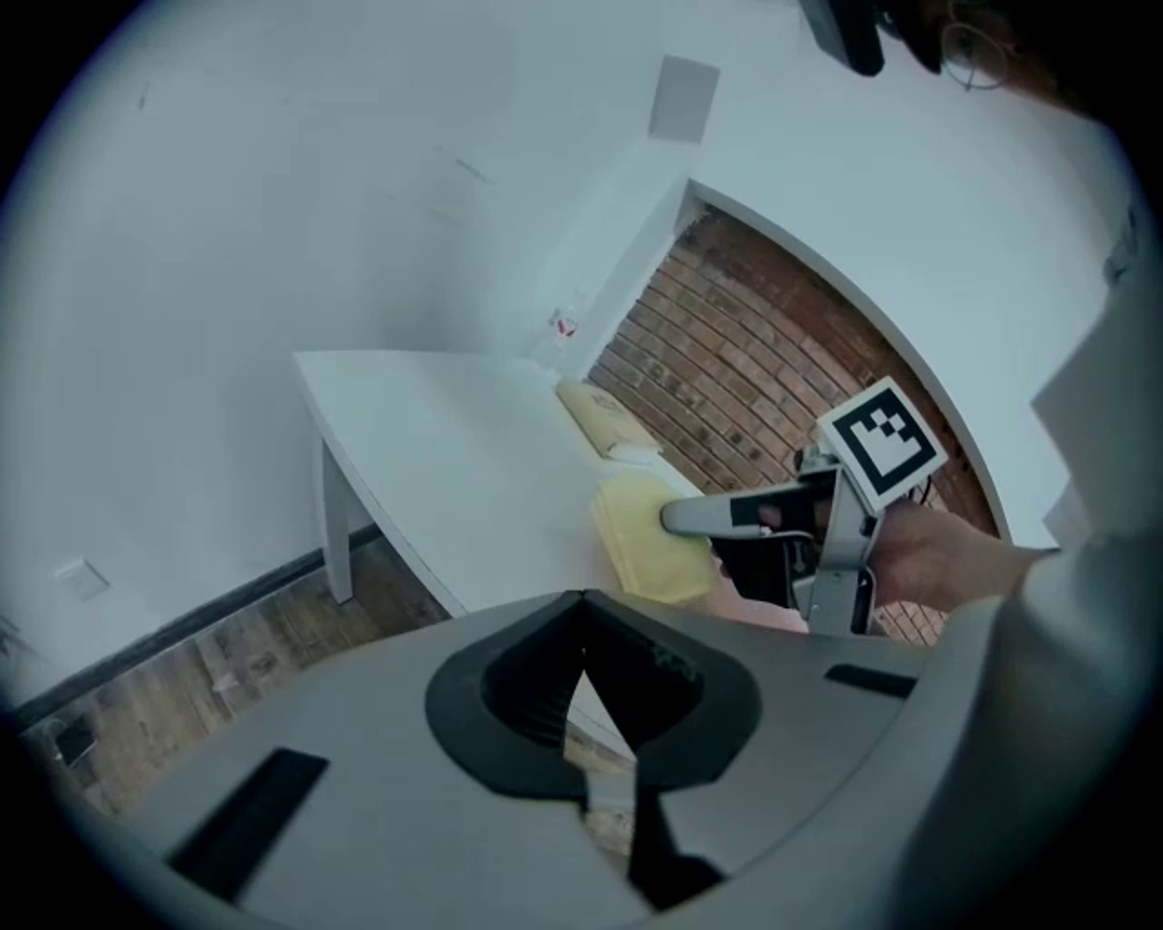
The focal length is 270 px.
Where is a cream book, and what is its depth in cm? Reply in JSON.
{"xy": [607, 424], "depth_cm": 51.3}
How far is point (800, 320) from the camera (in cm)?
62.3
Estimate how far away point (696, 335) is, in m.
0.759
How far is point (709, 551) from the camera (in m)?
0.201
